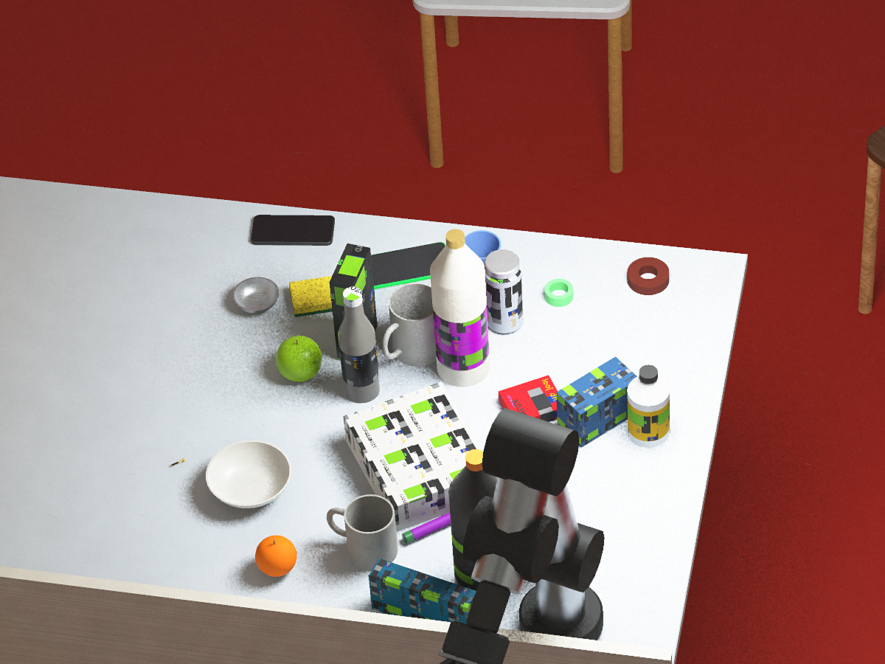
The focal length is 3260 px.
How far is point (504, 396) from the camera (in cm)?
532.3
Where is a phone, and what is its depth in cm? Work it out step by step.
Pixel: (293, 230)
Endpoints: (252, 229), (333, 230)
Size in the image = √((333 - 252)² + (230 - 229)²) = 81 px
True size ≈ 14.1 cm
Depth = focal length × true size / size in the image = 3260 × 14.1 / 81 = 567.5 cm
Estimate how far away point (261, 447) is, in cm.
526.8
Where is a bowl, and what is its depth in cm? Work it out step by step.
Pixel: (248, 474)
Endpoints: (206, 474), (290, 474)
Size in the image = 290 - 206 = 84 px
True size ≈ 13.6 cm
Depth = focal length × true size / size in the image = 3260 × 13.6 / 84 = 527.8 cm
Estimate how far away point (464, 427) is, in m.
5.23
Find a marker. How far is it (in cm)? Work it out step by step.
Pixel: (426, 528)
Endpoints: (403, 539), (450, 518)
Size in the image = √((450 - 403)² + (539 - 518)²) = 51 px
True size ≈ 8.2 cm
Depth = focal length × true size / size in the image = 3260 × 8.2 / 51 = 524.2 cm
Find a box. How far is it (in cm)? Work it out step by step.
Pixel: (595, 400)
Endpoints: (583, 376), (613, 427)
Size in the image = √((613 - 583)² + (427 - 376)²) = 59 px
True size ≈ 9.9 cm
Depth = focal length × true size / size in the image = 3260 × 9.9 / 59 = 547.0 cm
